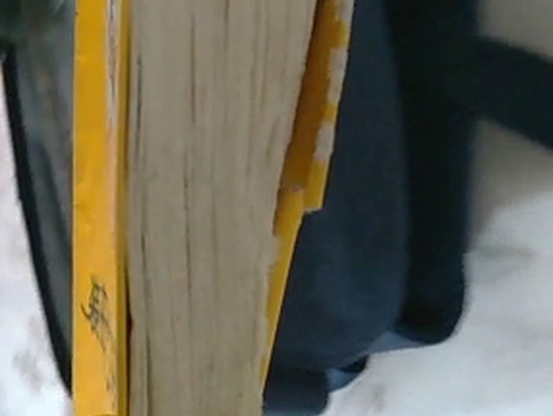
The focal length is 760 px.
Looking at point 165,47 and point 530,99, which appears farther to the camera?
point 530,99

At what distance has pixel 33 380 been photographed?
23.70 inches

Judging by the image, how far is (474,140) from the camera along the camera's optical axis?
260 millimetres

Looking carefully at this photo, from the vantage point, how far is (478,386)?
0.883 feet

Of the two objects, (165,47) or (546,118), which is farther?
(546,118)

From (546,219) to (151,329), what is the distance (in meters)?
0.207

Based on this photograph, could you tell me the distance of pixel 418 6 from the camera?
0.839 feet

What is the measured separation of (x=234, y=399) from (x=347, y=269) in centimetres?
14.7

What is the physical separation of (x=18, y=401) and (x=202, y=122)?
64.2 centimetres

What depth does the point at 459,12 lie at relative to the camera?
0.834 feet

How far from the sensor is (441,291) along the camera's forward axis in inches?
10.37

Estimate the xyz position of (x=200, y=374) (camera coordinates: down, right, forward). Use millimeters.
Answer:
(14, -6, 63)

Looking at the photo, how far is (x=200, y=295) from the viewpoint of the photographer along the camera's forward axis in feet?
0.199

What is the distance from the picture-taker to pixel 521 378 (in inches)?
10.10

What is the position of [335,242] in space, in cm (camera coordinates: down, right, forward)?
(0.9, 1.5, 20.8)

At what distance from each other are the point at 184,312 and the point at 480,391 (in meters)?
0.228
